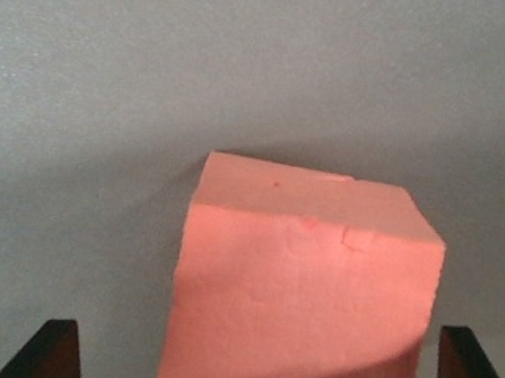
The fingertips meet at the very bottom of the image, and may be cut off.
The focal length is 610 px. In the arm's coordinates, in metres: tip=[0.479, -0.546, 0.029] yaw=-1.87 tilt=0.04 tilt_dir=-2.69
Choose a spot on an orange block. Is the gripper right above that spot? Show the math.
Orange block: pixel (293, 322)
Where the gripper would land: (259, 360)
Offset right in the picture ≈ 0.009 m
Offset up in the picture ≈ 0.022 m
Picture right, in the arm's axes = (cos(yaw), sin(yaw)) = (cos(-1.87), sin(-1.87)) = (-0.295, -0.956)
Picture up, in the arm's axes = (-sin(yaw), cos(yaw)) = (0.956, -0.295)
Move = offset right × picture right + offset up × picture up = 0.009 × (-0.295, -0.956) + 0.022 × (0.956, -0.295) = (0.018, -0.015) m
New position = tip + move = (0.479, -0.546) + (0.018, -0.015) = (0.497, -0.561) m
Distance to move = √(0.018² + (-0.015)²) = 0.023 m
Lined up (within 0.02 m)? 0.023 ≥ 0.02, so no
